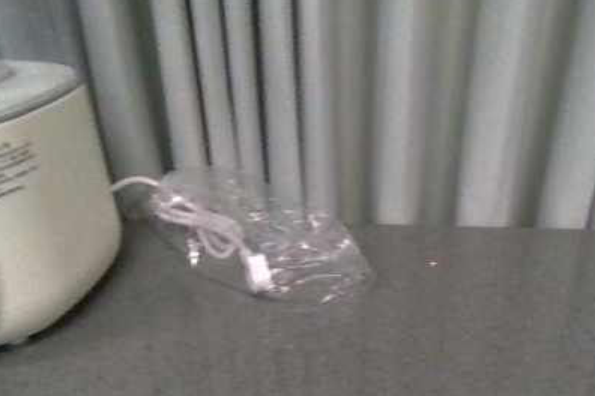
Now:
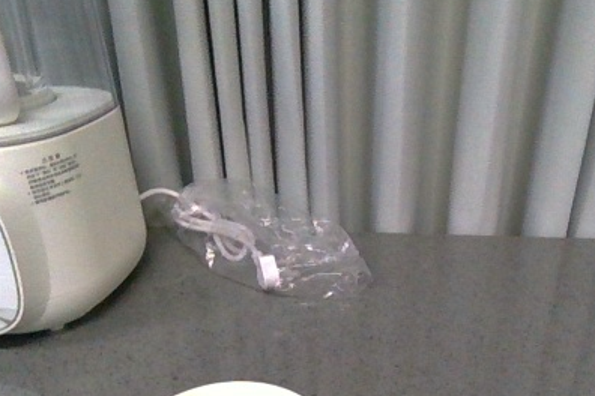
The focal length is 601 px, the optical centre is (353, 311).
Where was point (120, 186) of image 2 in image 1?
[87, 178]
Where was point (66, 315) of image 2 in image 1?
[26, 329]
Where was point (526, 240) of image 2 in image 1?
[543, 233]
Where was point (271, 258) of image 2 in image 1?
[261, 258]
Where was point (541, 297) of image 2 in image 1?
[563, 300]
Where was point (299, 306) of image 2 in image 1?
[294, 313]
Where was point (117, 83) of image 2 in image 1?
[86, 61]
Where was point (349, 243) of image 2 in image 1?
[348, 240]
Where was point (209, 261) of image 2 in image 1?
[193, 260]
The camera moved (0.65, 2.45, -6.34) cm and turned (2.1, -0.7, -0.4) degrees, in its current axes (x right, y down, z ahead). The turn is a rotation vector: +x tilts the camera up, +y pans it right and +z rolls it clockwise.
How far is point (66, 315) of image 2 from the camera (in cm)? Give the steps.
In image 1: (26, 329)
Lens distortion: small
Corrected for the turn = (26, 329) rotated by (-2.1, 0.7, 0.4) degrees = (35, 349)
Shift in y = 349 − 315 = 34 px
Pixels from centre = 349 − 311 = 38 px
Depth = (focal length × move down − pixels from centre × move ahead) / shift = (601 × 2.45 − 38 × (-6.34)) / 34 = (1472.45 − (-240.92)) / 34 = 1713.37 / 34 = 50.4 cm
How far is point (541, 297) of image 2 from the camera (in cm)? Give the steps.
In image 1: (563, 300)
Lens distortion: small
Corrected for the turn = (563, 300) rotated by (-2.1, 0.7, 0.4) degrees = (571, 324)
Shift in x = 571 − 541 = 30 px
Pixels from centre = 571 − 353 = 218 px
Depth = (focal length × move right − pixels from centre × move ahead) / shift = (601 × 0.65 − 218 × (-6.34)) / 30 = (390.65 − (-1382.12)) / 30 = 1772.77 / 30 = 59.1 cm
